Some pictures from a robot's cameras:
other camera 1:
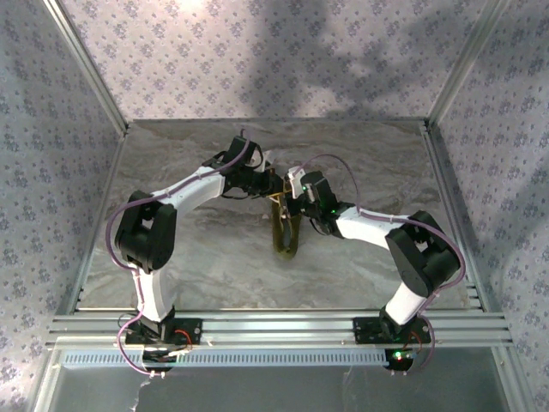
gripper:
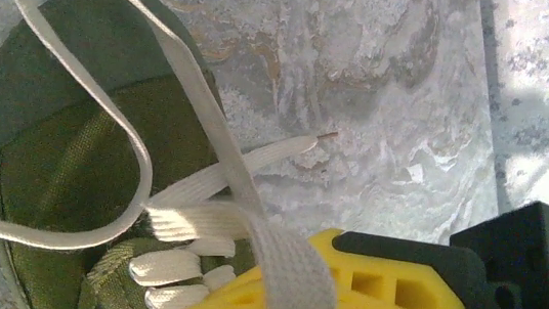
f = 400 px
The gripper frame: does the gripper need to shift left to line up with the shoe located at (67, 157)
yes
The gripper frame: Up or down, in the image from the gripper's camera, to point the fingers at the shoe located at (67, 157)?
up
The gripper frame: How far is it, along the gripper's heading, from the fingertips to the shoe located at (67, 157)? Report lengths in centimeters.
5.0 cm
